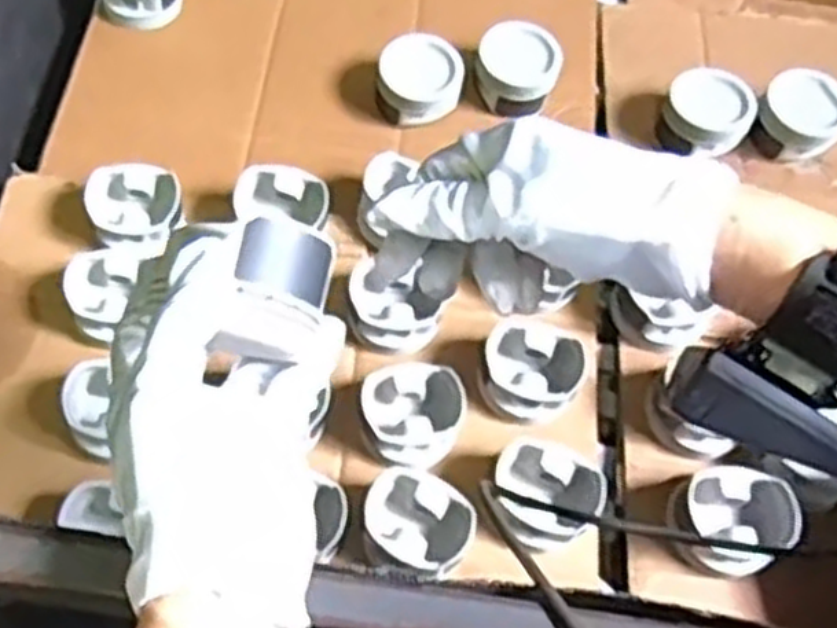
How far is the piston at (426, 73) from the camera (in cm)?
93.7
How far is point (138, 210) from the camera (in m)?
0.831
